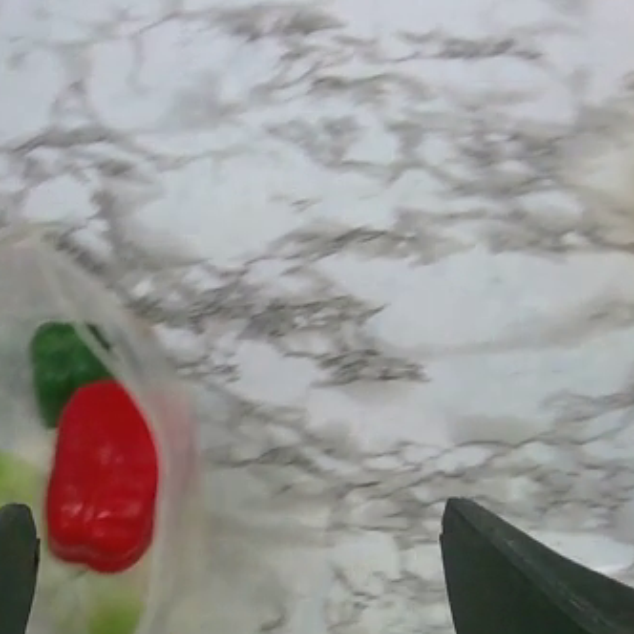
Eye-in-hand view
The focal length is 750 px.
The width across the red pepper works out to 4.8cm.
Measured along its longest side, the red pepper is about 8.9cm.
